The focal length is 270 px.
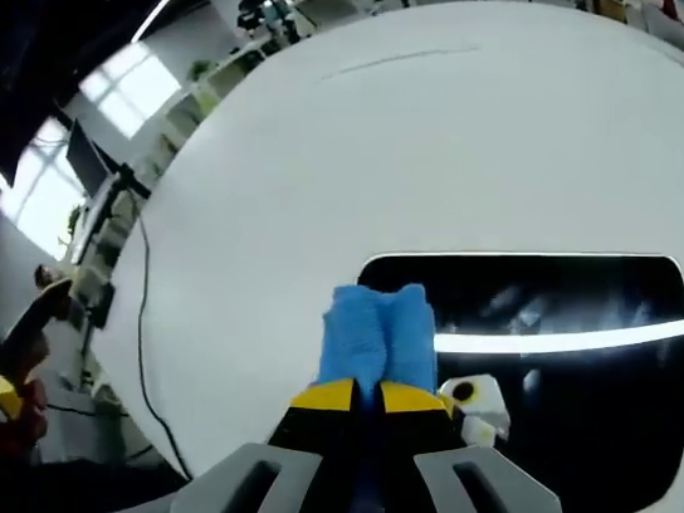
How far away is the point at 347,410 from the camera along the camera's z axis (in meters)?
0.08

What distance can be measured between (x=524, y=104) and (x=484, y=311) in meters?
0.22

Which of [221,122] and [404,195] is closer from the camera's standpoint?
[404,195]

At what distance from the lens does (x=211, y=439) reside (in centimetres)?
14.9

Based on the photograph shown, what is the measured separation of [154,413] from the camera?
0.17 meters

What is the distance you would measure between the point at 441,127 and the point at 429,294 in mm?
161

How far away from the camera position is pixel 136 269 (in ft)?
1.19

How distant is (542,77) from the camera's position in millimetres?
193

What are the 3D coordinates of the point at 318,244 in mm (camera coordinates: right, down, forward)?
(-17, -9, 197)

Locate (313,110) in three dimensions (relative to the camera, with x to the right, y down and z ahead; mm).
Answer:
(-42, -209, 336)

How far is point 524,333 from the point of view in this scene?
0.11 metres

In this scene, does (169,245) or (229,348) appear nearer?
(229,348)

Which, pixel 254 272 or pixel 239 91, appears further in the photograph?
pixel 239 91

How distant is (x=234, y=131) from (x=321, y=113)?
0.23 m

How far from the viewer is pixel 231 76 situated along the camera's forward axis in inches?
115.74

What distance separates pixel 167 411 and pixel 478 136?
37.7cm

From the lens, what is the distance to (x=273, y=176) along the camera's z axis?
0.915ft

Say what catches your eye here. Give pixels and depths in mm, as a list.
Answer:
- blue cleaning cloth (377,335): 111 mm
